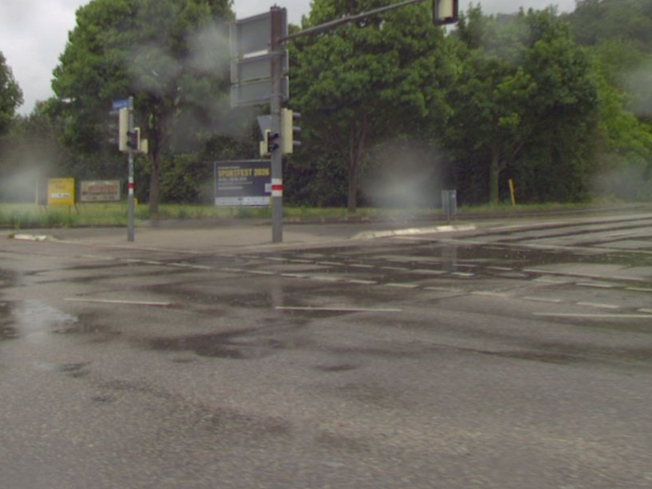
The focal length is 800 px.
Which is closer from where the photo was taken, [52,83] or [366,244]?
[366,244]

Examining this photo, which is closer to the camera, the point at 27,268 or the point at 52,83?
the point at 27,268

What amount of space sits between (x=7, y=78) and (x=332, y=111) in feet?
50.7

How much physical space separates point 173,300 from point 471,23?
36.0m

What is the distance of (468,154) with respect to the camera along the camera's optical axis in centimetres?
4381

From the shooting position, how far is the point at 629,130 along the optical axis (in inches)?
2160

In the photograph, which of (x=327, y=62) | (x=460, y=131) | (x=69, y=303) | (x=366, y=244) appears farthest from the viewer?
(x=460, y=131)

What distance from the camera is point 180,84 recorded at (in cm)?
3233

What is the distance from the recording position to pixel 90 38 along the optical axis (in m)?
33.1

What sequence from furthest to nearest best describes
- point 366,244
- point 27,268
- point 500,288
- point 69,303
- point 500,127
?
point 500,127 → point 366,244 → point 27,268 → point 500,288 → point 69,303

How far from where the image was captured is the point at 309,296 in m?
11.0

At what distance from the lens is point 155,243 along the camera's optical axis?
21.4 m

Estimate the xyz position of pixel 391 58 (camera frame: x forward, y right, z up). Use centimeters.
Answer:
(3379, 271, 765)

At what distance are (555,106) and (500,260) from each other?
8285 mm

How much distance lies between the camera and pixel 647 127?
53355 mm

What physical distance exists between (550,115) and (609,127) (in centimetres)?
1021

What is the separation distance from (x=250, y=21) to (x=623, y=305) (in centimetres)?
1407

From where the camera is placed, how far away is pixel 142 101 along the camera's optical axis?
105 feet

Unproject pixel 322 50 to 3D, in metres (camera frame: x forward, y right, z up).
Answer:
(34.72, -0.17, 8.26)

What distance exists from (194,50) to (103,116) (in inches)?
264

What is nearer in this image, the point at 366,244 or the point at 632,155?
the point at 366,244

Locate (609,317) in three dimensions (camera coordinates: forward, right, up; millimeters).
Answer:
(9651, 3163, -783)

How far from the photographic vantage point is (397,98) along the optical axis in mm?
34321
